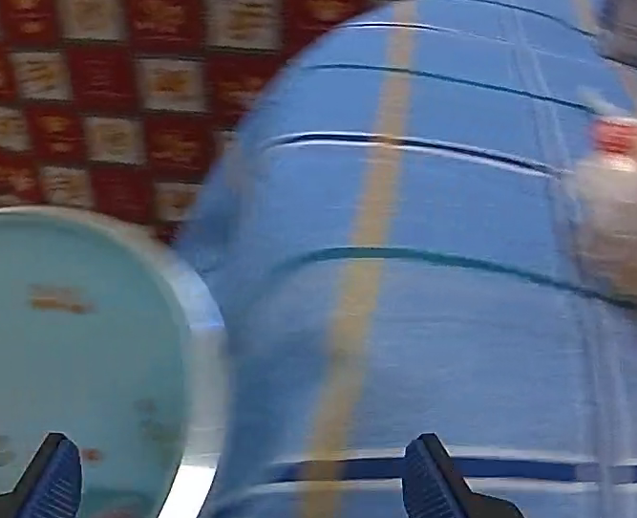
[INFO] greater camera distance (point (x=72, y=353), point (x=55, y=480)): Point (x=72, y=353)
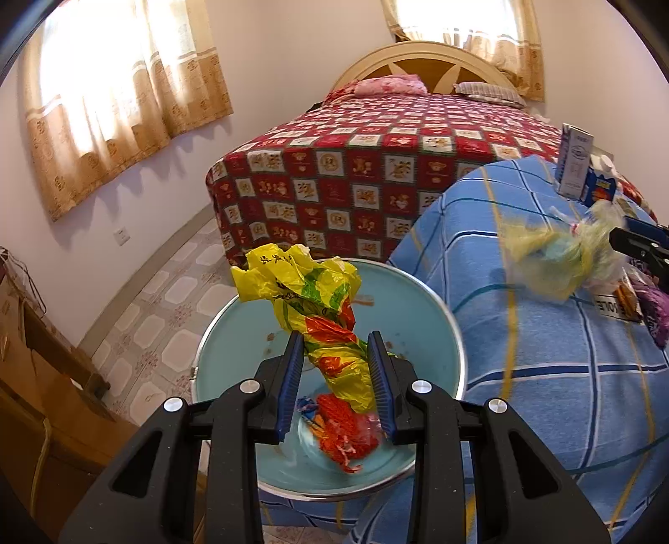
[INFO] greater camera distance (point (x=281, y=153), point (x=488, y=287)): Point (x=281, y=153)
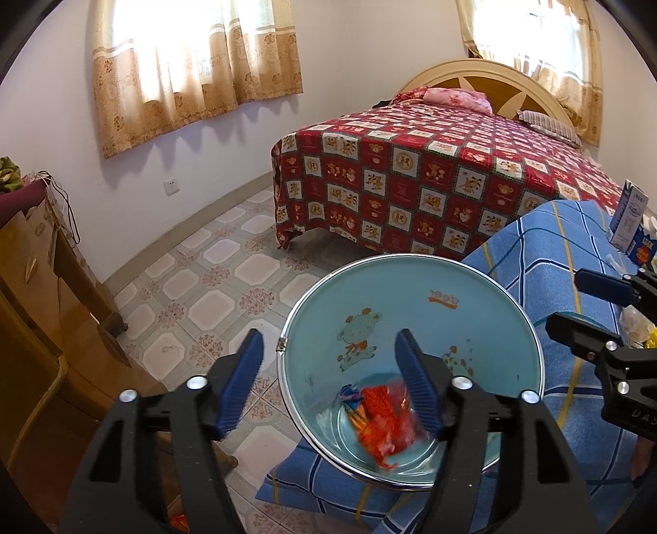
[INFO] greater camera distance (point (x=389, y=419), point (x=306, y=220)): Point (x=306, y=220)
